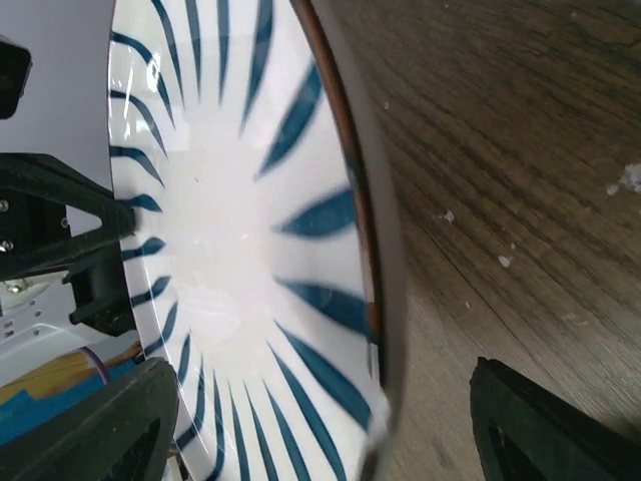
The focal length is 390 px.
the point at column 532, row 461 camera range = 2.8in
the point at column 429, row 24 camera distance = 6.9in
farther one between the point at column 539, row 215 and the point at column 441, row 201 = The point at column 441, row 201
the point at column 165, row 174 z-depth = 6.9in
the point at column 165, row 203 depth value = 7.2in
the point at column 48, row 81 camera distance = 20.2in
